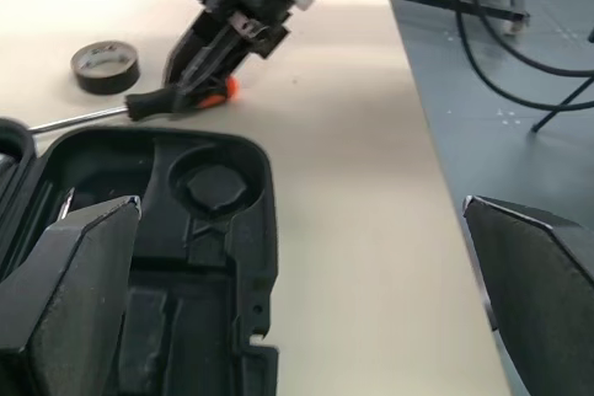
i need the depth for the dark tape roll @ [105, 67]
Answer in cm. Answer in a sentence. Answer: From where the picture was taken, the dark tape roll @ [105, 67] is about 37.1 centimetres away.
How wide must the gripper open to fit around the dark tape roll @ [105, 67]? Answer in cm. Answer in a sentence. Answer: For the dark tape roll @ [105, 67], the width is 4.9 centimetres.
